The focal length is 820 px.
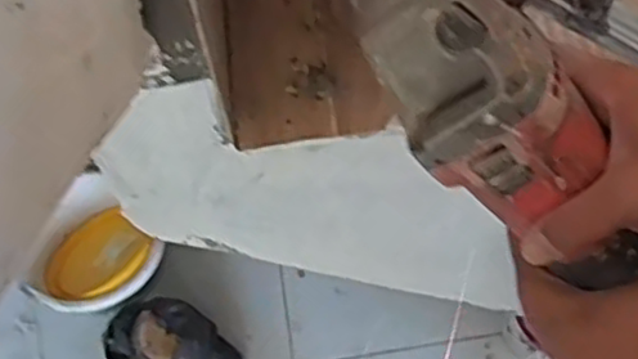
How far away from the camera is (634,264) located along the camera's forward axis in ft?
1.224

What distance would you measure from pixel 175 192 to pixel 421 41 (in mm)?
283

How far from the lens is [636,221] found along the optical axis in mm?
343

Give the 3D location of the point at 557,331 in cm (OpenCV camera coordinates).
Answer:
(11.7, 7.5, 39.0)

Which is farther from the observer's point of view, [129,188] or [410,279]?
[410,279]

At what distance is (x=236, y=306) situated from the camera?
1.365 metres

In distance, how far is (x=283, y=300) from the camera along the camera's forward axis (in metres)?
1.372

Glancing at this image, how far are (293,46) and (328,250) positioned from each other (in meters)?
0.181

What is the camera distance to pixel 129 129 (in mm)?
508

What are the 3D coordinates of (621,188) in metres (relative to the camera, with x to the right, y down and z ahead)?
(0.128, 0.004, 0.340)

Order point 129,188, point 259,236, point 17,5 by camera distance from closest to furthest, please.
point 17,5 → point 129,188 → point 259,236

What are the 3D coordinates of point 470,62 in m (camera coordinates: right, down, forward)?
(0.060, -0.046, 0.324)

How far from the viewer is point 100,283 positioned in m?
1.295

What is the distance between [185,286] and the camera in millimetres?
1353

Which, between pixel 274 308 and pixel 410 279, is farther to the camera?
pixel 274 308

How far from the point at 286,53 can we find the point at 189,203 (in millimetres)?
124

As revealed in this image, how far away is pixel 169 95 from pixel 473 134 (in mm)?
215

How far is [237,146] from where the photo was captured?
1.751 feet

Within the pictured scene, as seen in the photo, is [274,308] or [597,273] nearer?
[597,273]

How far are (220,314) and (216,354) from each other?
0.097 m

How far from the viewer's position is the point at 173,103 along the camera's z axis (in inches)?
19.11

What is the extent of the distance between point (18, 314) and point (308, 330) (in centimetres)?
50.2

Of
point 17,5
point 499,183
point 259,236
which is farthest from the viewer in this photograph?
point 259,236
